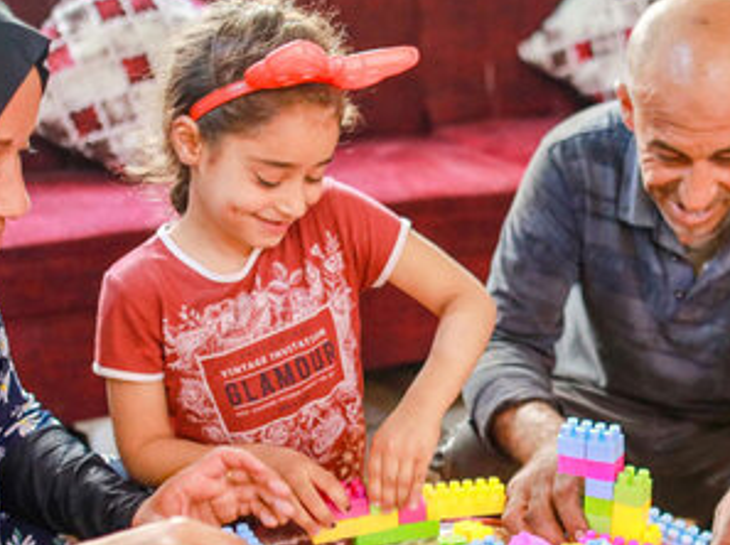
Tip to tip, the red headband with bow measures about 0.24 metres.
Along the camera's viewing axis, the red headband with bow is 1.57 metres out.
